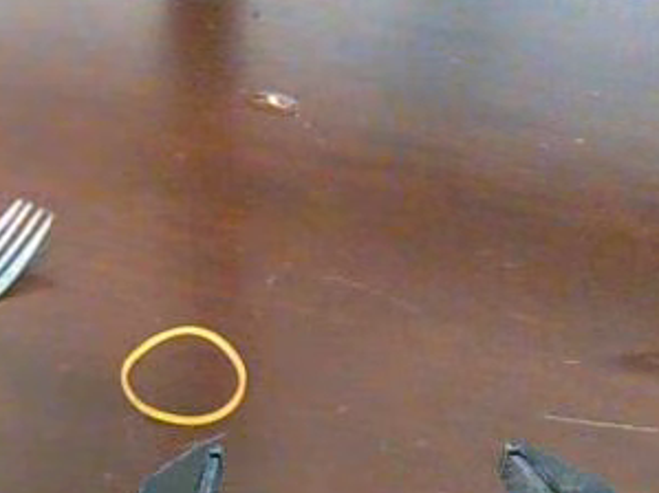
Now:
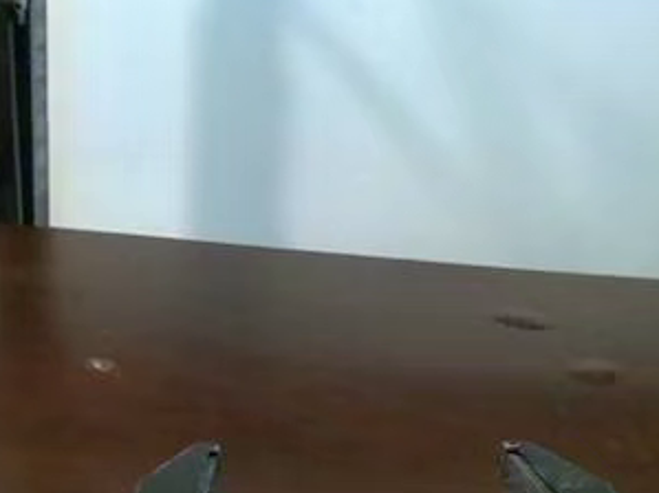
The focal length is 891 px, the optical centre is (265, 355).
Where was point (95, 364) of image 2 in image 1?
[270, 98]
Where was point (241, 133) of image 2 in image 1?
out of view
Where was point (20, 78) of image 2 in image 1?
out of view
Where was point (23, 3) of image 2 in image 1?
out of view
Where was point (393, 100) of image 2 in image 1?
out of view
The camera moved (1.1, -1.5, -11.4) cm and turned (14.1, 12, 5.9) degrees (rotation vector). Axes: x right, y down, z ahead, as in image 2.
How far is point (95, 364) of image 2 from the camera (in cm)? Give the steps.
Same point in image 1: (270, 98)
Lens distortion: small
Corrected for the turn = (270, 98) rotated by (-14.1, -12, -5.9) degrees = (69, 332)
Parallax in y = 332 − 364 = -32 px
Pixels from centre = 332 − 355 = -23 px
Depth = (focal length × move down − pixels from centre × move ahead) / parallax = (891 × (-1.5) − (-23) × (-11.4)) / (-32) = (-1336.5 − 262.2) / (-32) = -1598.7 / (-32) = 50.0 cm
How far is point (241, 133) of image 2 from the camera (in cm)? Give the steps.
Same point in image 1: out of view, so can't triangulate
Depth ≈ 96.2 cm
